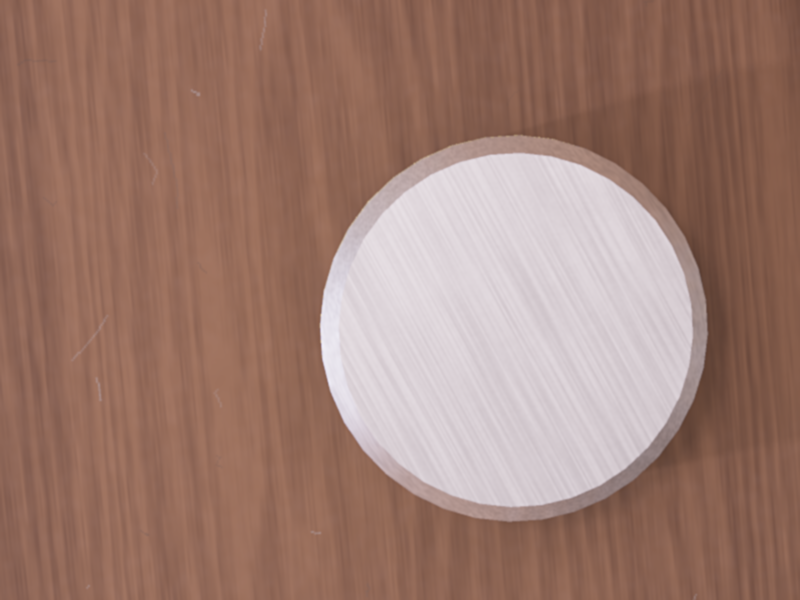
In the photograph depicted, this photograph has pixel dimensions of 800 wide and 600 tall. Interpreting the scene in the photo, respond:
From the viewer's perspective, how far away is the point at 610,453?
33.3 centimetres

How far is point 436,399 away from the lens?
1.089 ft

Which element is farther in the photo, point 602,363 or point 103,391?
point 103,391

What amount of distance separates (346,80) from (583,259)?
2.98 inches

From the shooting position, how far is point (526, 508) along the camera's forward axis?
1.096ft

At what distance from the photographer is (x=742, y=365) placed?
1.204 ft

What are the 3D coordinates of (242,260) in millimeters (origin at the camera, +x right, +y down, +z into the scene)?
(-38, -9, 365)

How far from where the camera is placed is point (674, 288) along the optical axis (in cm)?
33.1

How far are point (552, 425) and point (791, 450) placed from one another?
71 millimetres

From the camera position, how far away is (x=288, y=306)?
366 millimetres

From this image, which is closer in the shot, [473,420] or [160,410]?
[473,420]

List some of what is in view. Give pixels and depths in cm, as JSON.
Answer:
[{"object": "can", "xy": [514, 328], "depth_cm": 33.1}]

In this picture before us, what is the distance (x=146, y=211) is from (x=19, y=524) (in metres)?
0.082

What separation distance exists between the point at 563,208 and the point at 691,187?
0.162 feet

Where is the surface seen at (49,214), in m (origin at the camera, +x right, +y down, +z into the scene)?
(-0.084, -0.020, 0.365)

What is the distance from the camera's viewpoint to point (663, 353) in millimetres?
332

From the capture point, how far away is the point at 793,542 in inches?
14.53

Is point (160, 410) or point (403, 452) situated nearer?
point (403, 452)
